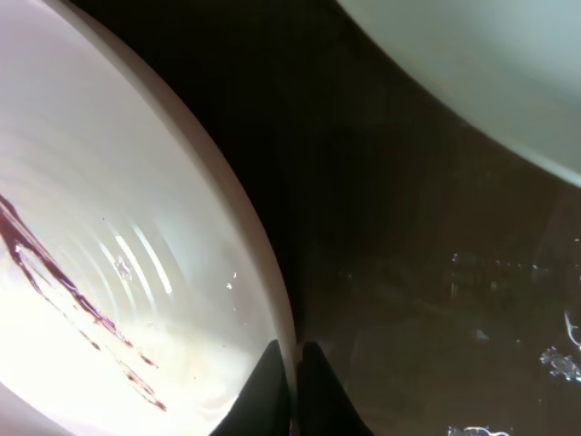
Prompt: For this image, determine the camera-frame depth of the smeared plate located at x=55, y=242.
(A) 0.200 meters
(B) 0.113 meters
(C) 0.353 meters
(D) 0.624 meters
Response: B

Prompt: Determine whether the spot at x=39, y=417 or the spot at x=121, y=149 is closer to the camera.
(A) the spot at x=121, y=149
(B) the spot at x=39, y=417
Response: A

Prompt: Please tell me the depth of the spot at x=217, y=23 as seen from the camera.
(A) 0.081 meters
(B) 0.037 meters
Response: A

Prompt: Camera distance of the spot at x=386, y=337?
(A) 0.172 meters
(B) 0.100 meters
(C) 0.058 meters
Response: B

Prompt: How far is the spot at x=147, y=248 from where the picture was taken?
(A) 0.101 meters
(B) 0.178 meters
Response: A

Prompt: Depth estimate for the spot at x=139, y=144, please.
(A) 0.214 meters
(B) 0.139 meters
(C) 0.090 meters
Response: C

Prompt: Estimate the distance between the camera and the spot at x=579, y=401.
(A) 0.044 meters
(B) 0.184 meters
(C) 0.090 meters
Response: C

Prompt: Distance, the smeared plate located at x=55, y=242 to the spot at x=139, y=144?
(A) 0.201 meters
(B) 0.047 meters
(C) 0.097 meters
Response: B

